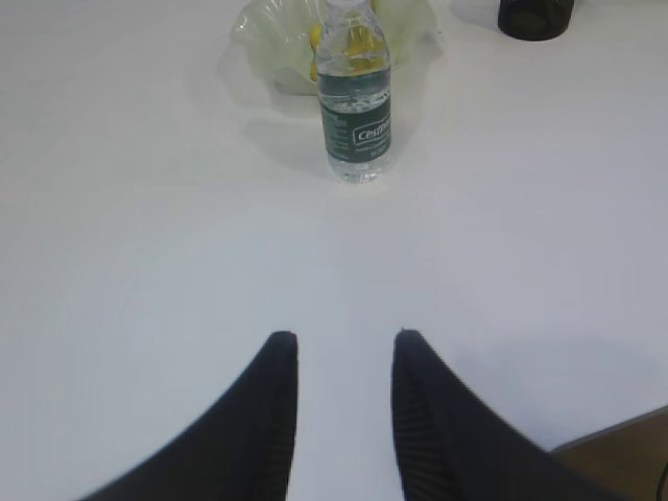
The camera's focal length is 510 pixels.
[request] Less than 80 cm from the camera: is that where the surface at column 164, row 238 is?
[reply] yes
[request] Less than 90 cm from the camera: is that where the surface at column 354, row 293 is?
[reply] yes
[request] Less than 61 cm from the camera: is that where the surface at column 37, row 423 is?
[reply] yes
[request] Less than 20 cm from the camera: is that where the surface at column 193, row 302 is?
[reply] no
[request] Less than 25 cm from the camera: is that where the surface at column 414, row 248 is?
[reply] no
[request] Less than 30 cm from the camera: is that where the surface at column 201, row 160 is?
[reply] no
